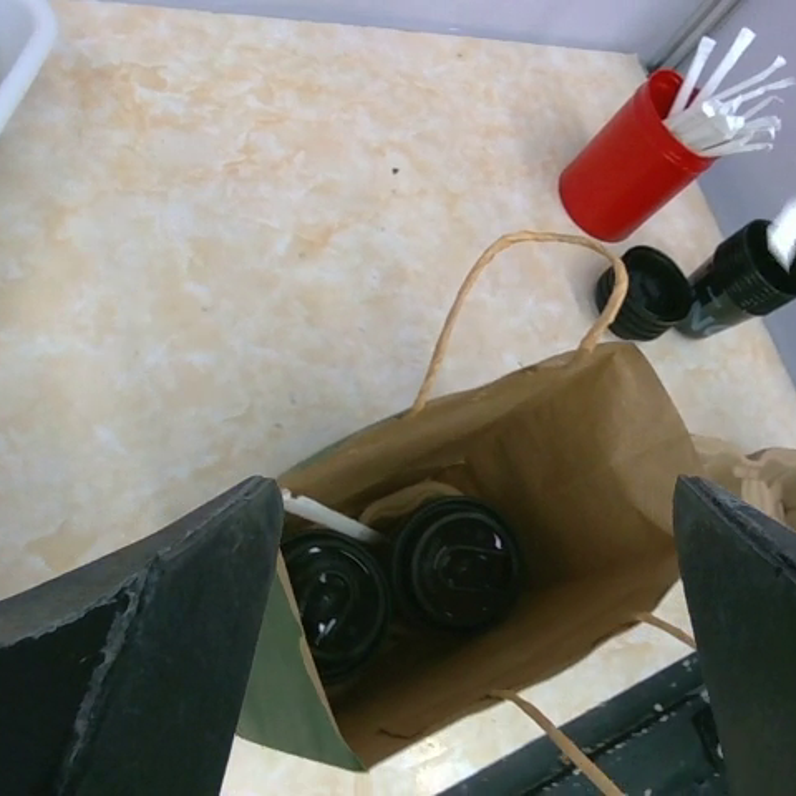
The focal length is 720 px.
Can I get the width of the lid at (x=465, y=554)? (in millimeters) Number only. 71
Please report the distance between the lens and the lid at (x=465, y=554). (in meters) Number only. 0.453
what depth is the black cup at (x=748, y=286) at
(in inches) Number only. 27.7
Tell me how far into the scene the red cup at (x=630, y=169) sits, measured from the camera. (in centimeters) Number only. 72.1
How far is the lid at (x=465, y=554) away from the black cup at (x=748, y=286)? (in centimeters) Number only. 42.7
